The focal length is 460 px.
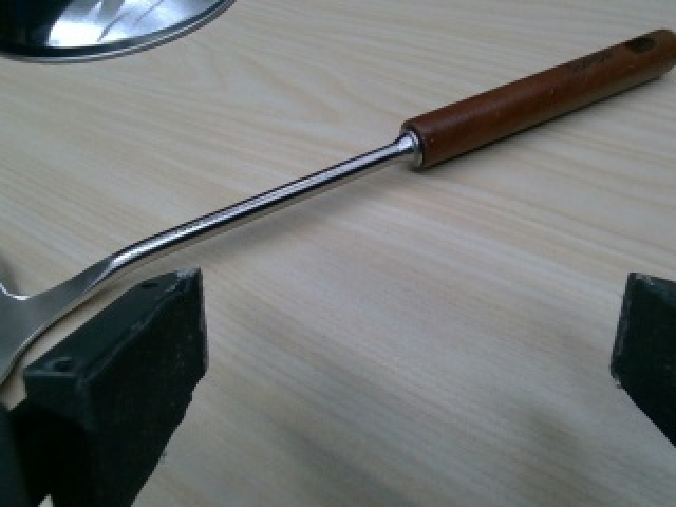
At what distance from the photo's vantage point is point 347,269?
5.56 inches

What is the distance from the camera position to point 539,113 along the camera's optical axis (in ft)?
0.539

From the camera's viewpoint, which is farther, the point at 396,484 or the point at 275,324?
the point at 275,324

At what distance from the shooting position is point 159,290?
3.09 inches

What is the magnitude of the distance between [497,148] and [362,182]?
0.053 m

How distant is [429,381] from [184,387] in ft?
0.208

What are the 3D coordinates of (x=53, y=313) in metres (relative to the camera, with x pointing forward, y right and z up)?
(0.138, -0.082, -0.018)

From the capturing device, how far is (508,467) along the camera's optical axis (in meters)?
0.105

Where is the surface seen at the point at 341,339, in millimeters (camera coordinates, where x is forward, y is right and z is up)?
(128, 1, -24)

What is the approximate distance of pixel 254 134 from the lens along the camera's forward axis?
183 mm

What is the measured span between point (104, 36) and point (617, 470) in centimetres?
27.3

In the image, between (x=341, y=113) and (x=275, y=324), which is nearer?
(x=275, y=324)

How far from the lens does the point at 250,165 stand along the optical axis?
17.2cm

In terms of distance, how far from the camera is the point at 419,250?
14.3 centimetres

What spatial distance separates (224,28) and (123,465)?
0.735 feet

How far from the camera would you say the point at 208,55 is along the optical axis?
0.220 meters
